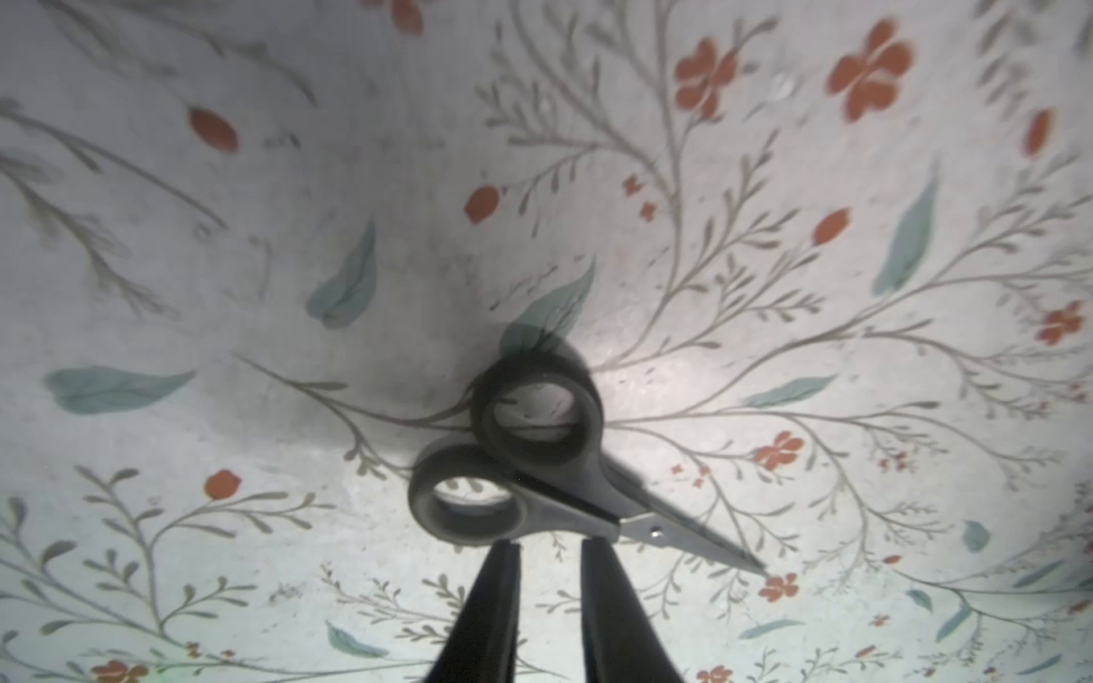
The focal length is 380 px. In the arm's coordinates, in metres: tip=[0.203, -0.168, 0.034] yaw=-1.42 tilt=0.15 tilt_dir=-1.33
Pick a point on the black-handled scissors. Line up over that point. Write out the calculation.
Black-handled scissors: at (571, 492)
Where the gripper would land: (536, 493)
Gap right in the image ~ 0.011 m
Gap up in the image ~ -0.003 m
Image right, in the arm's axes = (cos(yaw), sin(yaw)) = (cos(-1.42), sin(-1.42)) = (0.150, -0.989)
Image up, in the arm's axes = (-sin(yaw), cos(yaw)) = (0.989, 0.150)
Move = gap right * image right + gap up * image up = 0.011 * (0.150, -0.989) + (-0.003) * (0.989, 0.150) = (-0.001, -0.011) m
New position = tip + move = (0.203, -0.168) + (-0.001, -0.011) = (0.202, -0.179) m
Distance to move = sqrt((-0.001)**2 + (-0.011)**2) = 0.011 m
Already lined up (within 0.02 m)? 0.011 < 0.02, so yes
